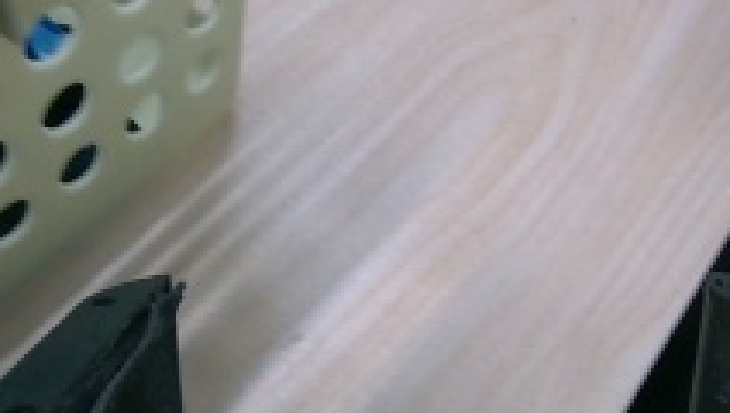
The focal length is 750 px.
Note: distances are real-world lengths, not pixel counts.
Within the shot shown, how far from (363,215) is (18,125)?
0.072 m

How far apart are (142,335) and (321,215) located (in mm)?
83

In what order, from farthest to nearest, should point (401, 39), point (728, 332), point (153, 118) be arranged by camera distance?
point (401, 39), point (153, 118), point (728, 332)

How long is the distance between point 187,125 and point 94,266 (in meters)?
0.033

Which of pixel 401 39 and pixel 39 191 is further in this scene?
pixel 401 39

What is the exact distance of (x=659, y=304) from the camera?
0.158m

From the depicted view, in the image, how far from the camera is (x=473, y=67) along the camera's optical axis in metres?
0.188

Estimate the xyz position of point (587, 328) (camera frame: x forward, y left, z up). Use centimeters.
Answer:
(15.1, -4.6, -2.5)

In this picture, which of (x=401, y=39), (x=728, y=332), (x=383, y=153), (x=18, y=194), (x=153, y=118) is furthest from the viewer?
(x=401, y=39)

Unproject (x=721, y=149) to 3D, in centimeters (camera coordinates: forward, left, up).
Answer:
(18.6, -8.9, 1.4)

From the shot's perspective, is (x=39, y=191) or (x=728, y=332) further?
(x=39, y=191)

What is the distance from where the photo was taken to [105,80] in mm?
117

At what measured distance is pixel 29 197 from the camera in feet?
0.389

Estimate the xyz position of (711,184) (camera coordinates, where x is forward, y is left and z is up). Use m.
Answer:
(0.179, -0.084, 0.005)

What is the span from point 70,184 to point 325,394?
58 mm

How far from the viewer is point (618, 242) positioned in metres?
0.165

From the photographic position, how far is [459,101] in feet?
0.593

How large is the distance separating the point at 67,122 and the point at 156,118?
24mm

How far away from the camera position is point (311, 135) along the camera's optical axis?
6.59 inches

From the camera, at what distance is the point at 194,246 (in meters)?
0.147

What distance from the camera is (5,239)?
0.122 m

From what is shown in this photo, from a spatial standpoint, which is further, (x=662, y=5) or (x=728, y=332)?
(x=662, y=5)

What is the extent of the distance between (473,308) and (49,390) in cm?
10.0
